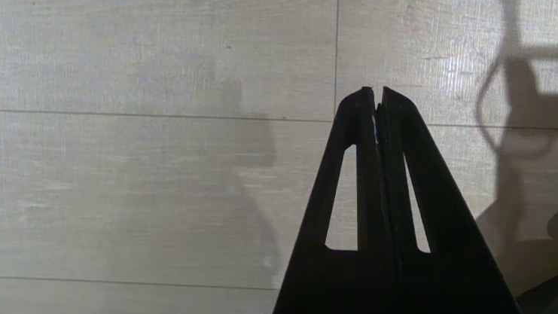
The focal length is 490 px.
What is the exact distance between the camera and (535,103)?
19.80 inches

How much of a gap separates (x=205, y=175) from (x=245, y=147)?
0.183ft

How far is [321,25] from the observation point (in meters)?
0.521

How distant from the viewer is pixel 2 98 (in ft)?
1.918

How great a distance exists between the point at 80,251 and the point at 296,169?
0.269m

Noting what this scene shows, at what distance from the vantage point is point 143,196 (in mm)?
579

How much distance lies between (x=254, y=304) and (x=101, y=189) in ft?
0.715

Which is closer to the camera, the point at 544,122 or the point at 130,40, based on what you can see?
the point at 544,122

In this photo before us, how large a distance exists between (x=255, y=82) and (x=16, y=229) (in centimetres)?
32.9

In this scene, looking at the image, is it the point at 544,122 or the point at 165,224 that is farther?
the point at 165,224

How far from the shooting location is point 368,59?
520mm

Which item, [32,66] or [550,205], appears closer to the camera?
[550,205]

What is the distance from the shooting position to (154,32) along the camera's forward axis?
54.7 cm

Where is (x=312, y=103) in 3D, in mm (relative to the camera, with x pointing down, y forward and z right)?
(-60, 536, 39)

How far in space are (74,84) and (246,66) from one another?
194 millimetres

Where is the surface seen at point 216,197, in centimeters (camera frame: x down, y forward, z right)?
(4.4, 56.7, -6.8)

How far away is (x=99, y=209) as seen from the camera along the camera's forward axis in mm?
589

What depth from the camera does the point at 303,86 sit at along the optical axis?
53.4 cm

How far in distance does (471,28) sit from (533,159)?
160mm

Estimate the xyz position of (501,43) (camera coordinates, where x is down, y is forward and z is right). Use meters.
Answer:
(-0.122, 0.497, 0.240)

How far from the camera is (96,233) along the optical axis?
59.5 centimetres
